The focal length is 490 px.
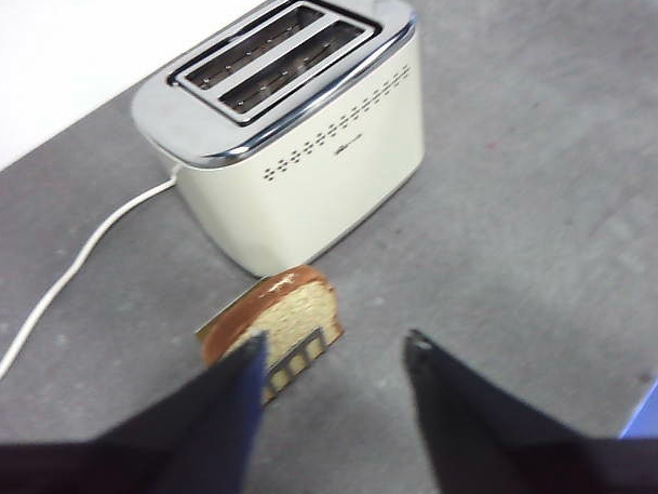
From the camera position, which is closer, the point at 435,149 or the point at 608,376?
the point at 608,376

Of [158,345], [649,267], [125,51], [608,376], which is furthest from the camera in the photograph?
[125,51]

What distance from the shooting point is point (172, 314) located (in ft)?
1.641

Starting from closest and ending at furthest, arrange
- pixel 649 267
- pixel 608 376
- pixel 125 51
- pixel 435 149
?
pixel 608 376 < pixel 649 267 < pixel 435 149 < pixel 125 51

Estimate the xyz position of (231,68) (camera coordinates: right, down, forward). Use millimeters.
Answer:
(-89, -163, 452)

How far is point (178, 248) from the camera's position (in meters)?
0.554

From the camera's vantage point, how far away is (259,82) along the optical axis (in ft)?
1.339

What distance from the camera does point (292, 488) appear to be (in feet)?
1.250

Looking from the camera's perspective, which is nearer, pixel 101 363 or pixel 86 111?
pixel 101 363

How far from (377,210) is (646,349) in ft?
0.901

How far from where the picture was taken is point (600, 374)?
38.6cm

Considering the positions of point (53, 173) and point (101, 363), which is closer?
point (101, 363)

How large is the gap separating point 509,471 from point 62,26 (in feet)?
2.637

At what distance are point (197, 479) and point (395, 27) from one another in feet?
1.331

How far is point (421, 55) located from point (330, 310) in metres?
0.450

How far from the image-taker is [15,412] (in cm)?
46.8

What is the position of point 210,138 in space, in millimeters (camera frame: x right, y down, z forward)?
(-88, -80, 367)

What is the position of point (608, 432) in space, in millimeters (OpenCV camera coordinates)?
(207, 138, 361)

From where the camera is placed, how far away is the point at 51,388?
47.6 cm

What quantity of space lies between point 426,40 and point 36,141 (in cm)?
59.1

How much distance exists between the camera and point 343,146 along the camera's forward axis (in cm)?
42.2

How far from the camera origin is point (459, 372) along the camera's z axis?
0.104 meters

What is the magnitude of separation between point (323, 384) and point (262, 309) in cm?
12.3
